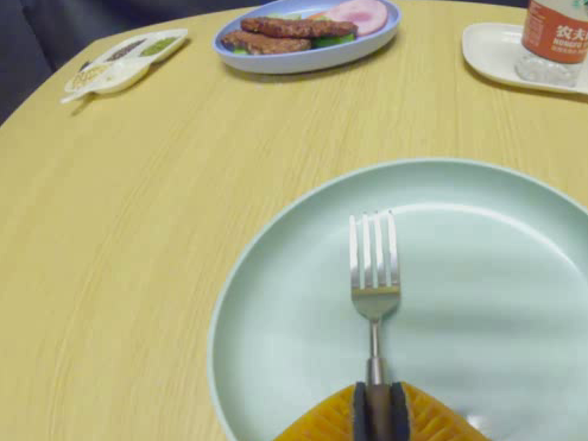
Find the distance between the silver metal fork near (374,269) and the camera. approx. 17.9 cm
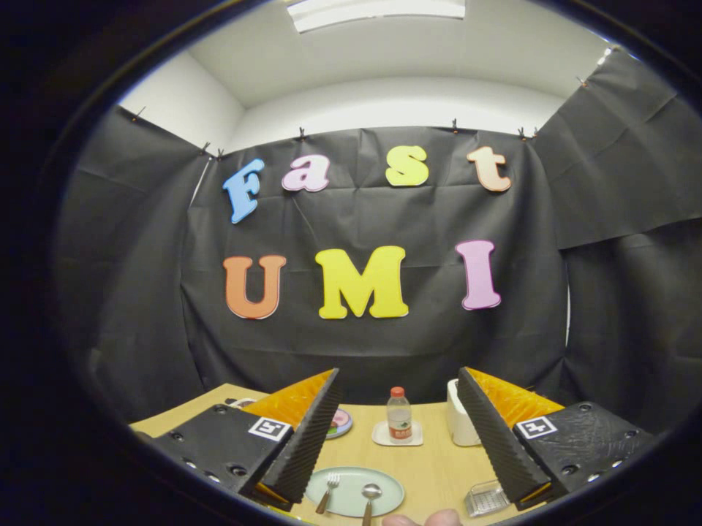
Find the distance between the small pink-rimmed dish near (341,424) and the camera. approx. 55.5 cm
